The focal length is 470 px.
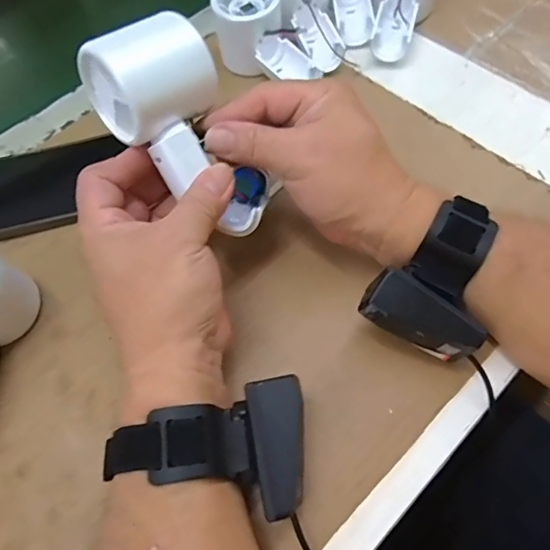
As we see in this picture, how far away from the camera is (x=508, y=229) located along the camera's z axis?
271 millimetres

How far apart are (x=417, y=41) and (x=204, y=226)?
1.035 feet

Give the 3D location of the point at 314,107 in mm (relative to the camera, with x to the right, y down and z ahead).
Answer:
(23, -98, 280)

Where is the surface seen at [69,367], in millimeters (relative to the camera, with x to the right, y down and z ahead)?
(-137, 62, 318)

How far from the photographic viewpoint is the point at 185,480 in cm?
21.8

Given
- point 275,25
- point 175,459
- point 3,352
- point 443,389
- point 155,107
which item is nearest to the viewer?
point 175,459

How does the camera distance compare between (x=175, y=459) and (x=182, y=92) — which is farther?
(x=182, y=92)

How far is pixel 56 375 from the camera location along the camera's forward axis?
0.316m

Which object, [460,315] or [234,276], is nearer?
[460,315]

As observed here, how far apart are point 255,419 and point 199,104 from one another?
0.607 feet

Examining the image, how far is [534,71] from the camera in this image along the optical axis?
1.390 feet

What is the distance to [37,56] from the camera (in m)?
0.876

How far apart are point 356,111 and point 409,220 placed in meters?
0.070

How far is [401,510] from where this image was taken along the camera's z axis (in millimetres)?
275

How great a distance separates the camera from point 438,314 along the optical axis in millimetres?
268

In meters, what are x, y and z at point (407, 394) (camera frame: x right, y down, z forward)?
(0.085, 0.076, 0.298)

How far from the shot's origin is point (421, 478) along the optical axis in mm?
281

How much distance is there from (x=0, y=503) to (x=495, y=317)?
12.38 inches

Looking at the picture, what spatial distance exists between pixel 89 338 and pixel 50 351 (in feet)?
0.090

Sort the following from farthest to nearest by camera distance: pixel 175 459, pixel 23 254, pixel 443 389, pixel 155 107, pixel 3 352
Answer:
pixel 23 254 > pixel 3 352 > pixel 443 389 > pixel 155 107 > pixel 175 459

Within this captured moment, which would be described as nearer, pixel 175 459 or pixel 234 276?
pixel 175 459

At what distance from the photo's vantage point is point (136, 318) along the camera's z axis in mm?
238

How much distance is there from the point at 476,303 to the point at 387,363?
0.222ft
